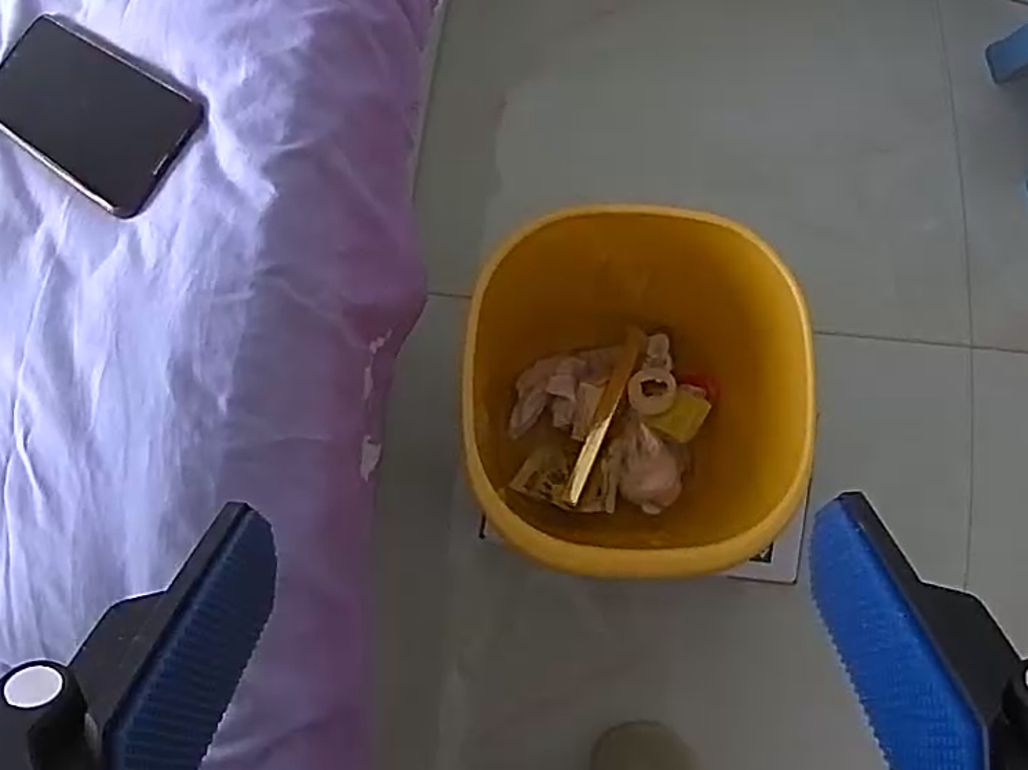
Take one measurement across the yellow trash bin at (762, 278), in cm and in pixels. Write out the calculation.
Actual span ≈ 23.0 cm
Edges: (638, 205), (638, 580)
Span in the image = 580 − 205 = 375 px
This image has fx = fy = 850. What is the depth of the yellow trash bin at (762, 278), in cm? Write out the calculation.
Depth = focal length × actual span / span in the image = 850 × 23.0 / 375 = 52.1 cm
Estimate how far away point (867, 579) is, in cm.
10.2
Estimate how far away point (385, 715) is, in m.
0.77
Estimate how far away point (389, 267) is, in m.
0.48
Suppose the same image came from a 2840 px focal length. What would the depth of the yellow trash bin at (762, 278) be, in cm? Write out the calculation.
Depth = focal length × actual span / span in the image = 2840 × 23.0 / 375 = 174.2 cm
